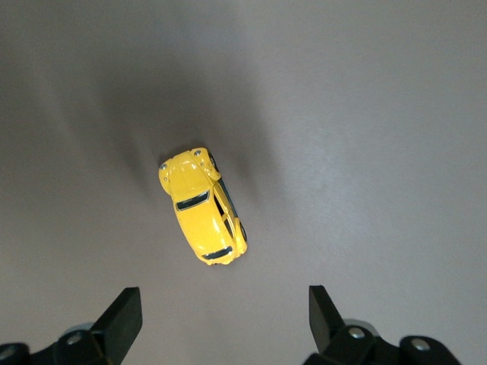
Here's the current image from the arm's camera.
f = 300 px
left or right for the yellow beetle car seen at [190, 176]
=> left
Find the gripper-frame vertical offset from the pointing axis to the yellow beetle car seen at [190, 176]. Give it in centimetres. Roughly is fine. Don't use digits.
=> six centimetres up
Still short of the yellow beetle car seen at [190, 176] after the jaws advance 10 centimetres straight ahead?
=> no
